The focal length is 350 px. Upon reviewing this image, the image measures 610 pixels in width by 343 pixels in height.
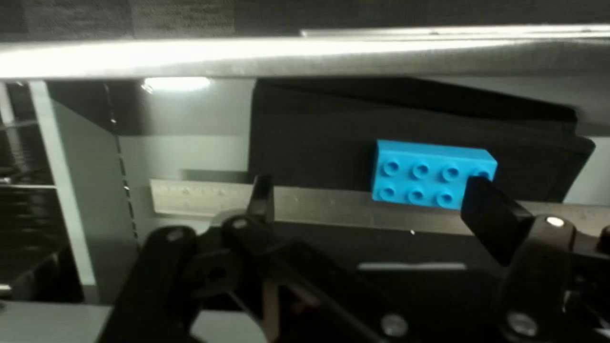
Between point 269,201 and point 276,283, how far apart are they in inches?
2.03

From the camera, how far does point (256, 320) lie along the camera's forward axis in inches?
4.21

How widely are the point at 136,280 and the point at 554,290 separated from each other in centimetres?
9.8

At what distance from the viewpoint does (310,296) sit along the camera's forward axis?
8.0 centimetres

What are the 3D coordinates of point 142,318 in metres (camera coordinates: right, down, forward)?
(-0.035, 0.031, 0.075)

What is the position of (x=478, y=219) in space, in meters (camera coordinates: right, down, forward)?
(0.074, 0.020, 0.149)

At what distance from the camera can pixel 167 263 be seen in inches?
3.64

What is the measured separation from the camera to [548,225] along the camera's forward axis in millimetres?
114

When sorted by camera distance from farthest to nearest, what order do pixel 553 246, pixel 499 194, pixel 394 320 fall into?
pixel 499 194
pixel 553 246
pixel 394 320

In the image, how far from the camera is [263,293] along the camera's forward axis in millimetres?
98

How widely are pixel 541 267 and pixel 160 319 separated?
9.1 centimetres

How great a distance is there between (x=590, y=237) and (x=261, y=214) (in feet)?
0.365

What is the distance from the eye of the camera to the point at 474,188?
152 mm

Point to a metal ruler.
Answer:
[323, 205]

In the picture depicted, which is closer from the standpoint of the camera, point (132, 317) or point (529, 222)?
point (132, 317)

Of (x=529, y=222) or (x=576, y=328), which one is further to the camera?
(x=529, y=222)

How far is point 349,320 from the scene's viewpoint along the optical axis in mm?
71

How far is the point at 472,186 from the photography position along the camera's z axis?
154 mm
